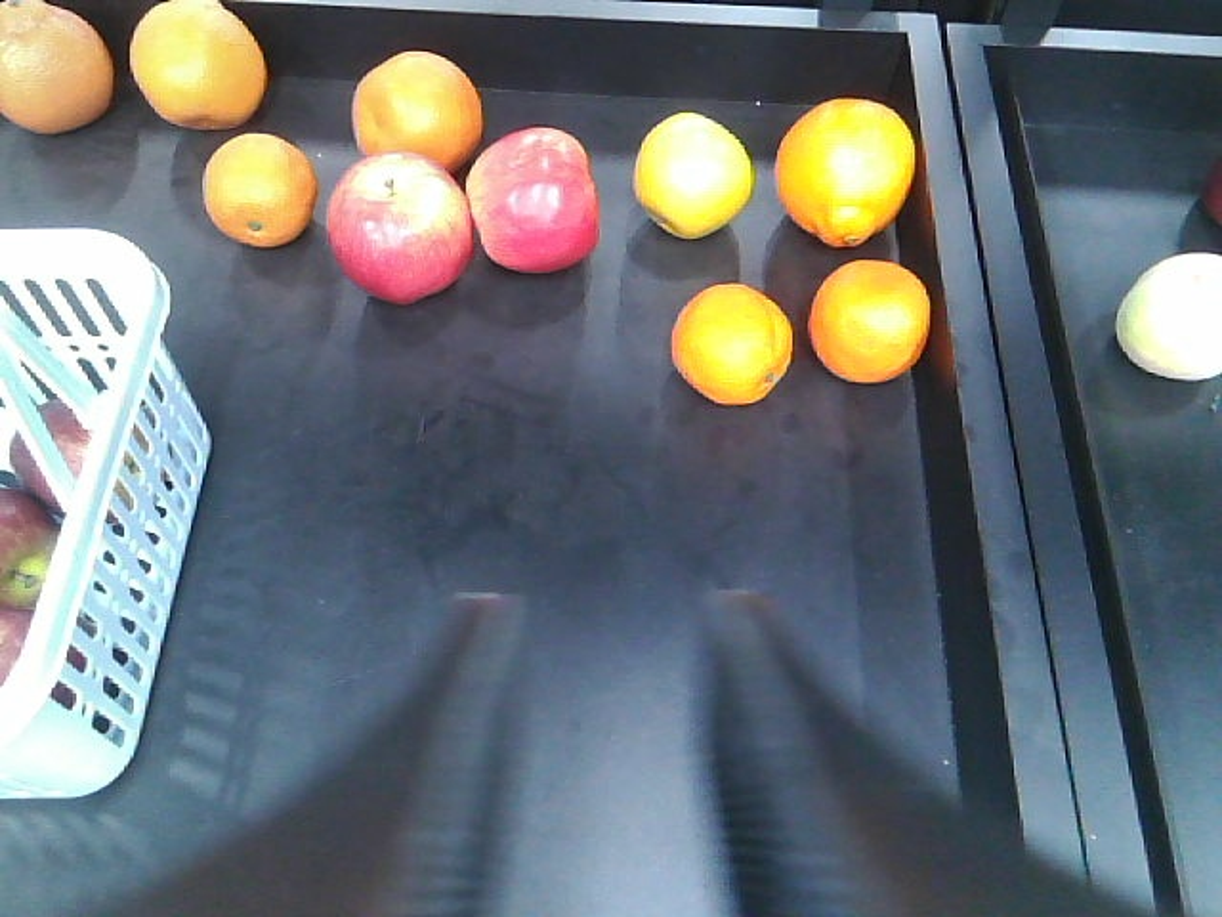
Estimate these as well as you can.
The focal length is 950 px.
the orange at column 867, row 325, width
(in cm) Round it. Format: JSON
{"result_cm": 7}
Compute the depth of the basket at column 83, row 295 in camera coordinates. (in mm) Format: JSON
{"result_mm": 502}
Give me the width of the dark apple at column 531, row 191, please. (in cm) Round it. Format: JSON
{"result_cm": 8}
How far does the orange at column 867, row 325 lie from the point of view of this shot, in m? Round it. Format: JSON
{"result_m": 0.57}
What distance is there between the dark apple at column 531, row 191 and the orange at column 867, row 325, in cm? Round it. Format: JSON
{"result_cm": 22}
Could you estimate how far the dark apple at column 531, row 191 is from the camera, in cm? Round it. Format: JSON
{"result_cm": 60}
